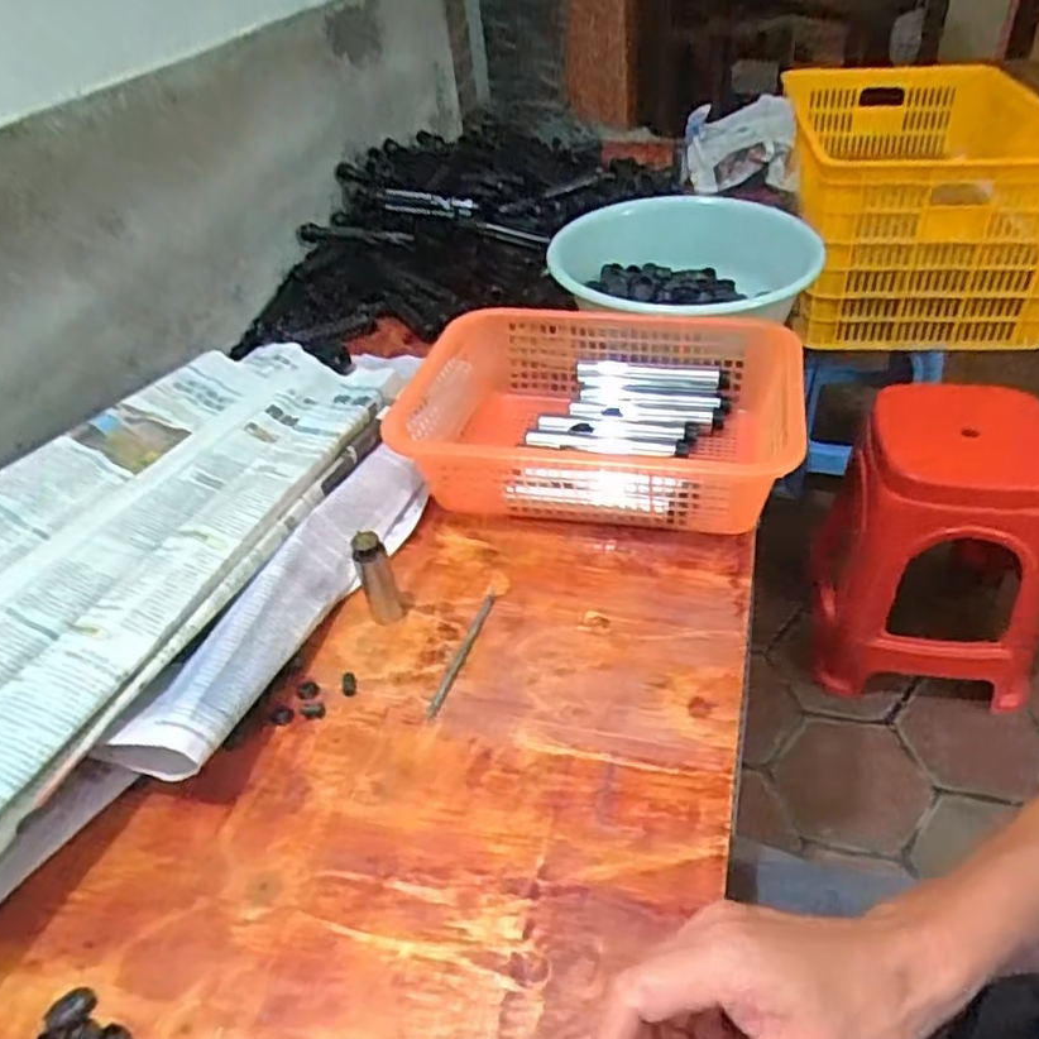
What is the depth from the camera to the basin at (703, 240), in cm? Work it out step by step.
Edge pixels: (548, 247), (824, 264)
Physical size across the view ≈ 32.1 cm
Size in the image = √((824 − 548)² + (264 − 247)²) = 277 px
Focal length ≈ 780 px
Depth = focal length × physical size ÷ size in the image = 780 × 32.1 ÷ 277 = 90.4 cm
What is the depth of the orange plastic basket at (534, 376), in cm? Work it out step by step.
Edge pixels: (382, 418), (806, 439)
Physical size across the view ≈ 38.5 cm
Size in the image = √((806 − 382)² + (439 − 418)²) = 425 px
Depth = focal length × physical size ÷ size in the image = 780 × 38.5 ÷ 425 = 70.7 cm
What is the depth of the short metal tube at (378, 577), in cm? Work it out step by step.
Edge pixels: (361, 531), (392, 622)
Physical size across the view ≈ 7.2 cm
Size in the image = √((392 − 361)² + (622 − 531)²) = 96 px
Depth = focal length × physical size ÷ size in the image = 780 × 7.2 ÷ 96 = 58.5 cm
